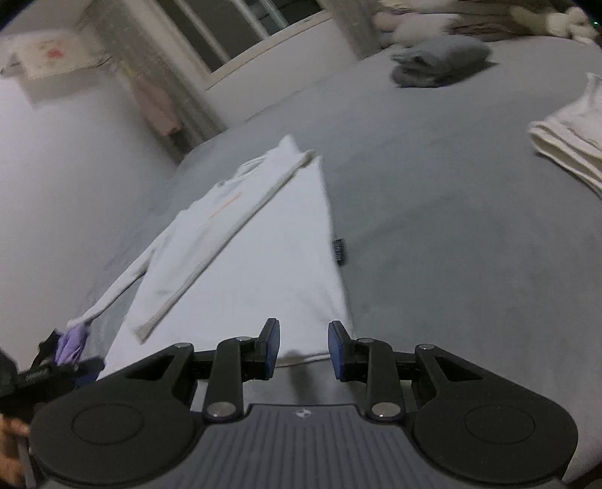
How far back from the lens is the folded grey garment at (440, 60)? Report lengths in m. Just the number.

0.362

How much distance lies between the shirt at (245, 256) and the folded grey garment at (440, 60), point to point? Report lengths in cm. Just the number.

47.7

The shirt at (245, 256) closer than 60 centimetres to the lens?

Yes

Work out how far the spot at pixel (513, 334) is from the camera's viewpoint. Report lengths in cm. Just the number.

11.7

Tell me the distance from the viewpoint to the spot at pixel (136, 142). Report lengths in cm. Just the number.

199.4

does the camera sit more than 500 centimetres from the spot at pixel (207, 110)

No

